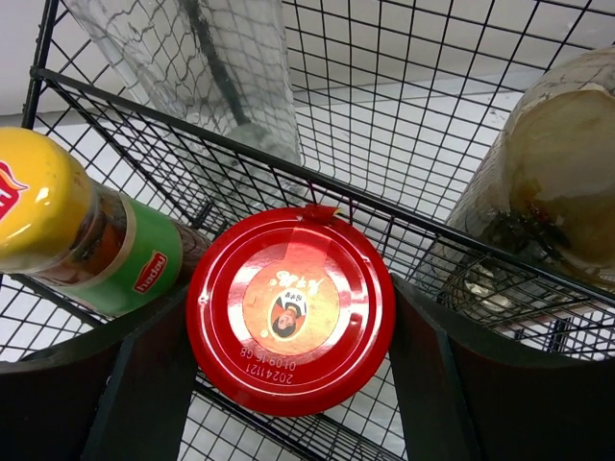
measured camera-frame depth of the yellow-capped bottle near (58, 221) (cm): 8.1
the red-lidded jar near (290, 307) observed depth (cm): 11.0
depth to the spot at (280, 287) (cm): 11.2
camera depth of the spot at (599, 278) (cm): 9.8
